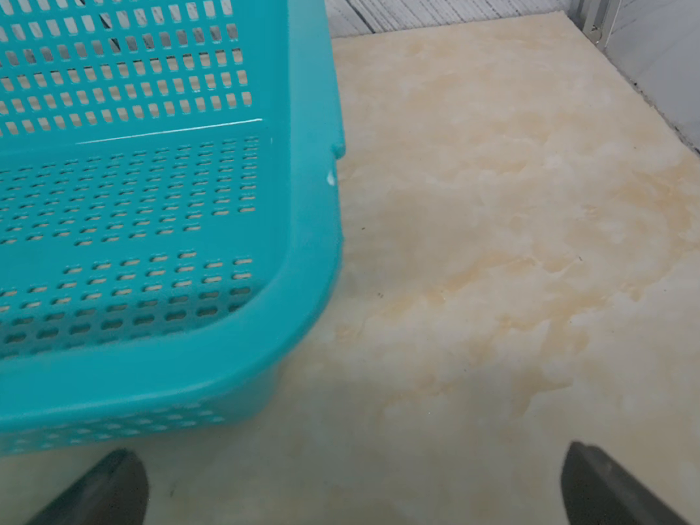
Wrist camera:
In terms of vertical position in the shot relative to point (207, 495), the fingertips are further up.
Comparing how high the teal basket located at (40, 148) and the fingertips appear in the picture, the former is higher.
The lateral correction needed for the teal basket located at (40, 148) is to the left.
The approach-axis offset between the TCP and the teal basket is 22 cm.
